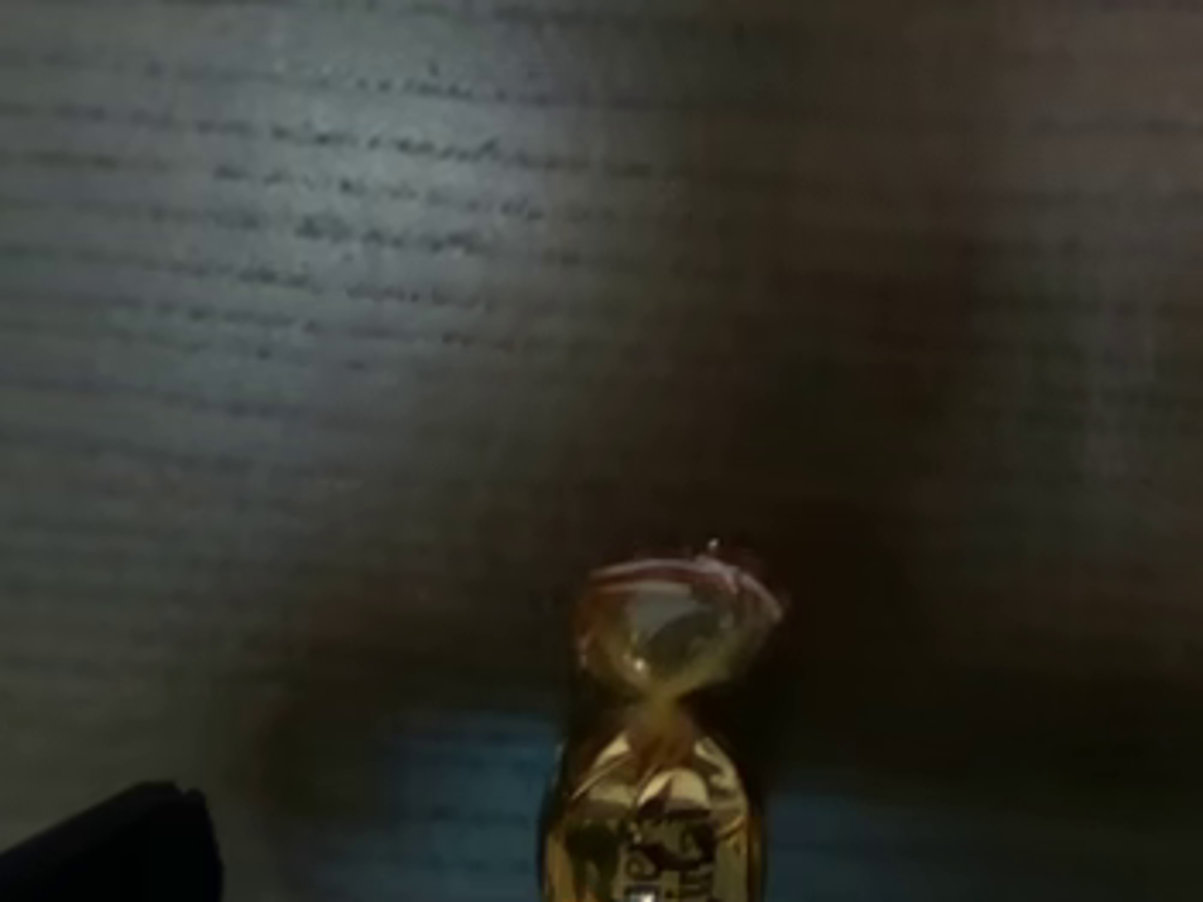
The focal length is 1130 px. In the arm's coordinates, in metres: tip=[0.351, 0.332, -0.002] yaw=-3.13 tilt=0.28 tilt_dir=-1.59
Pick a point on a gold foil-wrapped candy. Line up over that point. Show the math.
Gold foil-wrapped candy: pixel (652, 817)
Where the gripper would land: (751, 789)
Gap right in the image ≈ -0.008 m
Gap up in the image ≈ -0.002 m
Image right, in the arm's axes = (cos(yaw), sin(yaw)) = (cos(-3.13), sin(-3.13)) = (-1.000, -0.012)
Image up, in the arm's axes = (-sin(yaw), cos(yaw)) = (0.012, -1.000)
Move = gap right * image right + gap up * image up = -0.008 * (-1.000, -0.012) + (-0.002) * (0.012, -1.000) = (0.008, 0.002) m
Goal = tip + move = (0.351, 0.332) + (0.008, 0.002) = (0.359, 0.334) m
Distance to move = sqrt(0.008^2 + 0.002^2) = 0.008 m
Already lined up (within 0.02 m)? 0.008 < 0.02, so yes
